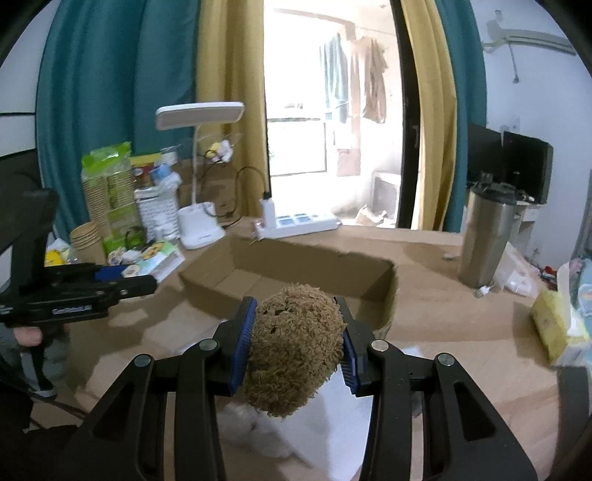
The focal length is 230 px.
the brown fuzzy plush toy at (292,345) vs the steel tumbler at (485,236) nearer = the brown fuzzy plush toy
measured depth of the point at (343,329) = 9.0 centimetres
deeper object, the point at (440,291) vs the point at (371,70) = the point at (371,70)
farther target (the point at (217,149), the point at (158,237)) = the point at (217,149)
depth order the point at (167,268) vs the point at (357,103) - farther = the point at (357,103)
